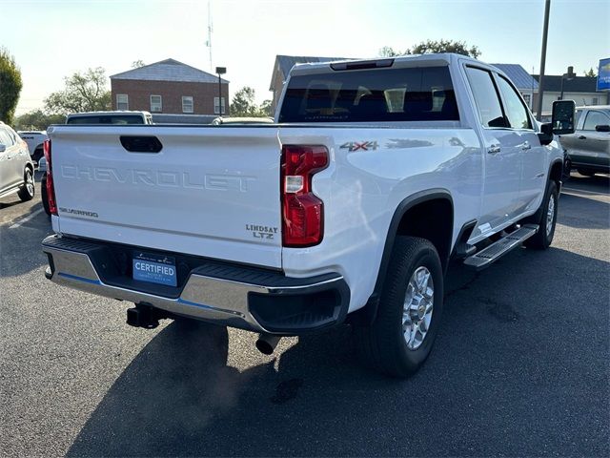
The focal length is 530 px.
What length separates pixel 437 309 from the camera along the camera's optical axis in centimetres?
371

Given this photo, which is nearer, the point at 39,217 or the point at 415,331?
the point at 415,331

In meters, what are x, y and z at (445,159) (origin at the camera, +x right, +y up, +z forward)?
(0.95, 0.47, 3.57)

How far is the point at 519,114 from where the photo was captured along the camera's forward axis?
5.59m

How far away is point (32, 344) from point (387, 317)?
8.85 feet

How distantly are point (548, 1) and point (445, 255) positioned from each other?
1757 centimetres

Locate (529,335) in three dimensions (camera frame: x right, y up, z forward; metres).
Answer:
(1.77, -0.84, 4.16)

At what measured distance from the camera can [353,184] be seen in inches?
104

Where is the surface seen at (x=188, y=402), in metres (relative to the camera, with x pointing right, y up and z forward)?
(-0.71, -1.04, 3.19)

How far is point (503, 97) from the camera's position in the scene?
516 centimetres

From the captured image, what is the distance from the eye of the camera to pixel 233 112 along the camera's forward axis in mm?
70125

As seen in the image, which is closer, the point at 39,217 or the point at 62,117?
the point at 39,217

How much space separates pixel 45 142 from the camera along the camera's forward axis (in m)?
3.54

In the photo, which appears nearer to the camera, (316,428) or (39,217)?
(316,428)

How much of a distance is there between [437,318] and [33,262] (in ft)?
16.2

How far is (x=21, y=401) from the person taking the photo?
10.5ft

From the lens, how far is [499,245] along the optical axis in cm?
497

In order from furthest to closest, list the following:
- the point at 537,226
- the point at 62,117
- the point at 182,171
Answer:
the point at 62,117, the point at 537,226, the point at 182,171

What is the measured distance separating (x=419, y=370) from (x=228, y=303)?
1.61 meters

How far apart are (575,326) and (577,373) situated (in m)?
0.90

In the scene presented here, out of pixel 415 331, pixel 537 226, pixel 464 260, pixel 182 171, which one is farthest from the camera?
pixel 537 226

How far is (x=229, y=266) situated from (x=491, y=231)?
3025 mm

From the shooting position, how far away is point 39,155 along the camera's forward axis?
58.9ft
